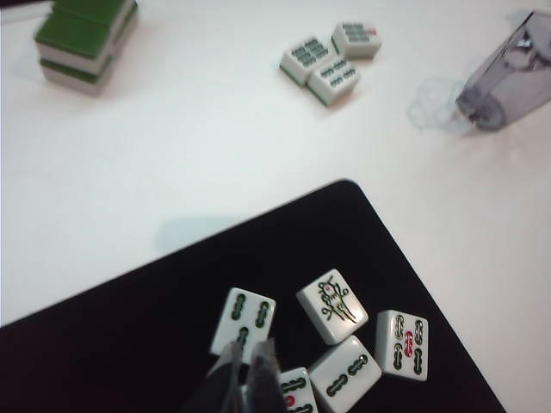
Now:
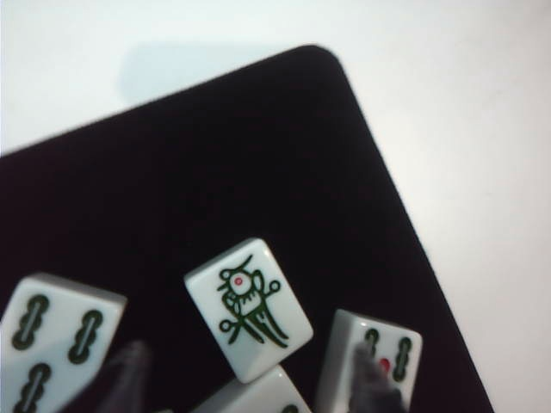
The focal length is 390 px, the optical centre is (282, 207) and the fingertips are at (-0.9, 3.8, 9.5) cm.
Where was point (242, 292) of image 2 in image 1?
[330, 294]
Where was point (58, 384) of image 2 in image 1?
[252, 337]
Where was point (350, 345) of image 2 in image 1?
[389, 324]
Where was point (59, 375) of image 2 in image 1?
[252, 333]
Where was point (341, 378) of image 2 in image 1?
[387, 342]
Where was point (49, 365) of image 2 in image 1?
[247, 328]
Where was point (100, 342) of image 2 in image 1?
[268, 317]
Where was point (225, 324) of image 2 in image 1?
[324, 310]
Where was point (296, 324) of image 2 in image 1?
[359, 311]
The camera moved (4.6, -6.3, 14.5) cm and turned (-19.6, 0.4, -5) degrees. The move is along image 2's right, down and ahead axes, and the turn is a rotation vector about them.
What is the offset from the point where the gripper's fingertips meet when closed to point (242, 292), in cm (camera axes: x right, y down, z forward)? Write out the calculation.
Same point in image 1: (330, 294)
Lens distortion: small
Without the rotation = (330, 294) rotated by (19.6, -0.4, 5) degrees = (325, 163)
Shift in y = 163 − 292 = -129 px
Pixels from centre = 163 − 207 = -44 px
Depth = (focal length × move down − pixels from centre × move ahead) / shift = (390 × (-6.3) − (-44) × 14.5) / (-129) = (-2457 − (-638)) / (-129) = -1819 / (-129) = 14.1 cm
Right of the camera = (x − centre x) × depth / focal length = (242 − 282) × 14.1 / 390 = -1.4 cm
Down from the camera = (y − centre y) × depth / focal length = (292 − 207) × 14.1 / 390 = 3.1 cm
Offset = (right, down, depth) − fingertips = (-1.4, 3.1, 14.1) − (-0.9, 3.8, 9.5) = (-0.5, -0.7, 4.6) cm
Between the fingers? no
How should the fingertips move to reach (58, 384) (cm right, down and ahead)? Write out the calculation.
Same point in image 1: (252, 337)
Lens distortion: small
Without the rotation = (252, 337) rotated by (19.6, -0.4, 5) degrees = (246, 196)
Shift in x = 246 − 58 = 188 px
Pixels from centre = 246 − 282 = -36 px
Depth = (focal length × move right − pixels from centre × move ahead) / shift = (390 × 4.6 − (-36) × 14.5) / 188 = (1794 − (-522)) / 188 = 2316 / 188 = 12.3 cm
Right of the camera = (x − centre x) × depth / focal length = (58 − 282) × 12.3 / 390 = -7.1 cm
Down from the camera = (y − centre y) × depth / focal length = (384 − 207) × 12.3 / 390 = 5.6 cm
Offset = (right, down, depth) − fingertips = (-7.1, 5.6, 12.3) − (-0.9, 3.8, 9.5) = (-6.2, 1.8, 2.8) cm
Between the fingers? no
